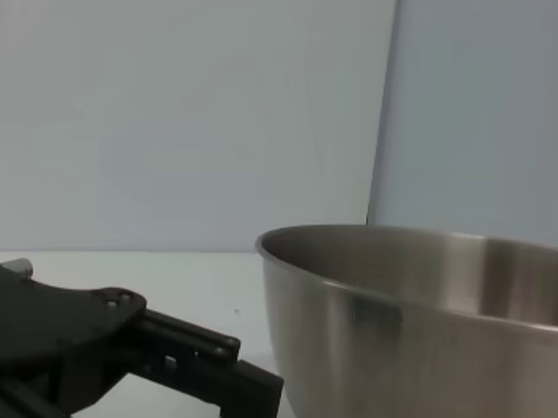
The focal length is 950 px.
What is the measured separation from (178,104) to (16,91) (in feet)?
0.449

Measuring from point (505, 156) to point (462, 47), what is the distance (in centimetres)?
10.8

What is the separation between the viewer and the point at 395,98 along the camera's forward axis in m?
0.929

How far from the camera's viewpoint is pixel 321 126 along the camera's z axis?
881 mm

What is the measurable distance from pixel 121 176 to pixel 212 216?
0.094 meters

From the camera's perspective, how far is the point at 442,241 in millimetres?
528

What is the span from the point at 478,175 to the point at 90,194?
1.147 feet

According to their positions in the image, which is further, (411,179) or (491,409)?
(411,179)

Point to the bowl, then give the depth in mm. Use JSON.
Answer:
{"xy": [517, 366], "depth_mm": 354}

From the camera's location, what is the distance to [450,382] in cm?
36.5

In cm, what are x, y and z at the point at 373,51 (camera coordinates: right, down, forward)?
(8.9, -14.8, 88.7)

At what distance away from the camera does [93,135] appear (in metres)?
0.789

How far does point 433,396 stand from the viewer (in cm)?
36.9

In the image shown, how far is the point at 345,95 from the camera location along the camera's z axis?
88.4 centimetres

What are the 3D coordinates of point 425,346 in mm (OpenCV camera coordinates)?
(55, 52, 367)

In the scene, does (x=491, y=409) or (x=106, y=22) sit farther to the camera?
(x=106, y=22)

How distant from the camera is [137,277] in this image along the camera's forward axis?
74.9 centimetres
